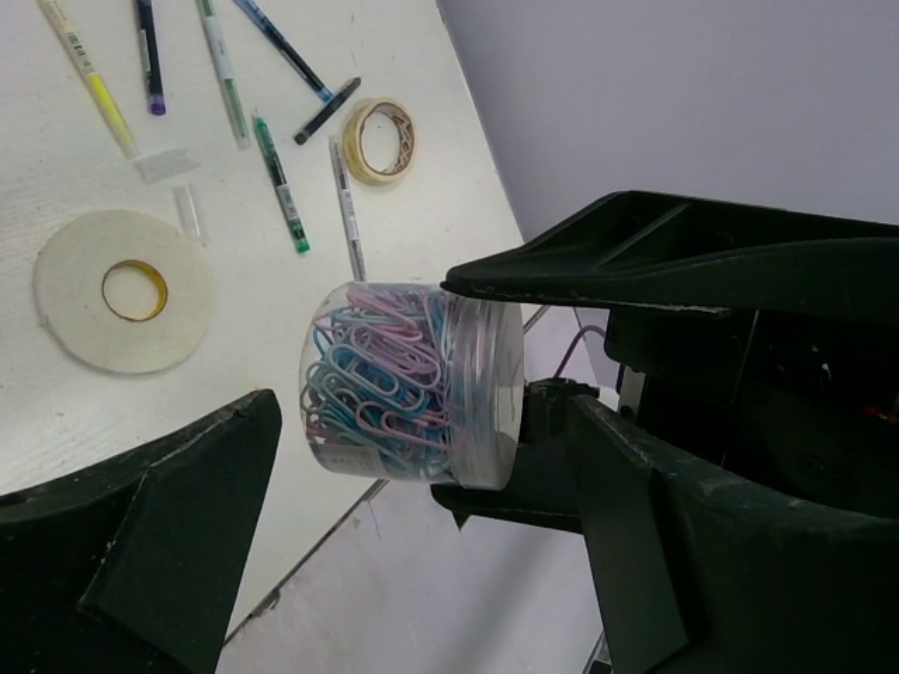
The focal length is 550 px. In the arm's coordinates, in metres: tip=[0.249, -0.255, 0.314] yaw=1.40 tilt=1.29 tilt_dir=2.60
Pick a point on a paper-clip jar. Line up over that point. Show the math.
Paper-clip jar: at (409, 386)
Where the gripper would land: (419, 404)
Offset right in the picture ≈ -0.008 m
Offset up in the picture ≈ 0.004 m
Picture right, in the arm's axes = (cos(yaw), sin(yaw)) = (cos(1.40), sin(1.40)) = (0.170, 0.985)
Picture up, in the arm's axes = (-sin(yaw), cos(yaw)) = (-0.985, 0.170)
Move = offset right × picture right + offset up × picture up = -0.008 × (0.170, 0.985) + 0.004 × (-0.985, 0.170) = (-0.005, -0.007) m
Target = tip + move = (0.249, -0.255) + (-0.005, -0.007) = (0.244, -0.262) m
Distance to move = √((-0.005)² + (-0.007)²) = 0.009 m
Lined up before the move (within 0.02 m)? 0.009 < 0.02, so yes
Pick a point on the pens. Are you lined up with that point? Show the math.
Pens: at (283, 184)
Where the gripper would land: (419, 404)
Offset right in the picture ≈ 0.134 m, after correcting for the viewing angle (in raw pixels, the point is left of the landing spot)
Offset up in the picture ≈ 0.219 m
Picture right, in the arm's axes = (cos(yaw), sin(yaw)) = (cos(1.40), sin(1.40)) = (0.170, 0.985)
Picture up, in the arm's axes = (-sin(yaw), cos(yaw)) = (-0.985, 0.170)
Move = offset right × picture right + offset up × picture up = 0.134 × (0.170, 0.985) + 0.219 × (-0.985, 0.170) = (-0.193, 0.169) m
Target = tip + move = (0.249, -0.255) + (-0.193, 0.169) = (0.056, -0.086) m
Distance to move = √((-0.193)² + 0.169²) = 0.257 m
Lined up (within 0.02 m)? 0.257 ≥ 0.02, so no
